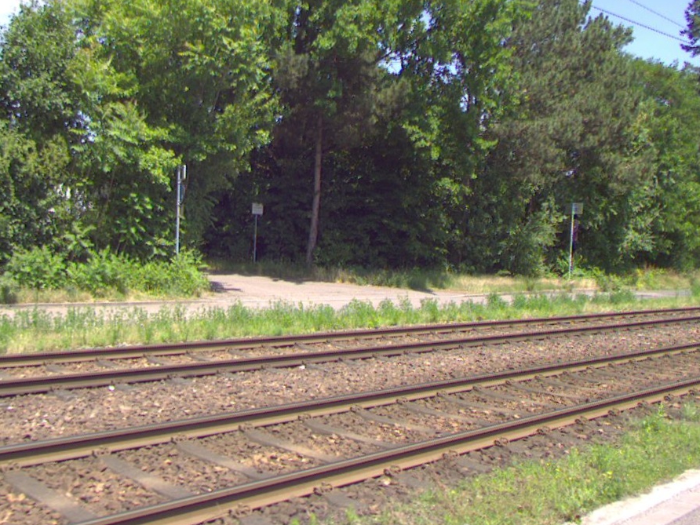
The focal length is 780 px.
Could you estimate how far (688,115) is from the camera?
45767 mm

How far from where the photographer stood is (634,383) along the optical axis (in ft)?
33.7

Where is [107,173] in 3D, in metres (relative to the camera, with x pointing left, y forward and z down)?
(6.44, 19.97, -2.30)

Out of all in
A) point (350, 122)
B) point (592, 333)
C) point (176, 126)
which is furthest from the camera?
point (350, 122)

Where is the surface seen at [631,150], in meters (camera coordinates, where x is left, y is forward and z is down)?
(-13.59, 41.47, -5.36)

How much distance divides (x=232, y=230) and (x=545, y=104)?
13922 mm

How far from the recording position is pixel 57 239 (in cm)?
1798

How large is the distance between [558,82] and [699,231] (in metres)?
18.2

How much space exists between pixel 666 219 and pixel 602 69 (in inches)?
421

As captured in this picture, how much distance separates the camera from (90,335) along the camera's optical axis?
34.5ft

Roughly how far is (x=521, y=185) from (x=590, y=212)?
523cm

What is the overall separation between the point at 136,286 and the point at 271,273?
11858mm

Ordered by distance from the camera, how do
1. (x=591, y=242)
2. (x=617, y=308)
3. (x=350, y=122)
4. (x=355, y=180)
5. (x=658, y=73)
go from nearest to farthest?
1. (x=617, y=308)
2. (x=350, y=122)
3. (x=355, y=180)
4. (x=591, y=242)
5. (x=658, y=73)

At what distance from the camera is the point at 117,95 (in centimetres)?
2023

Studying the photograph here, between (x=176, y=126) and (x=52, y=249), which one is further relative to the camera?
(x=176, y=126)

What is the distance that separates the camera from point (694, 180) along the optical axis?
46.7 meters

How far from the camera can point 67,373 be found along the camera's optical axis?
7.37 m

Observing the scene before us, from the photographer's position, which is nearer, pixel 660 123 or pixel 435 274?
pixel 435 274

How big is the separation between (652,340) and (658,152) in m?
26.4

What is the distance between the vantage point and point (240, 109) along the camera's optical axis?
874 inches

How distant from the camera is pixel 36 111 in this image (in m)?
17.2

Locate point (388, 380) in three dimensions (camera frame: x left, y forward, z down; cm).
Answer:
(-41, 914, 130)

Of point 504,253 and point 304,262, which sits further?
point 504,253
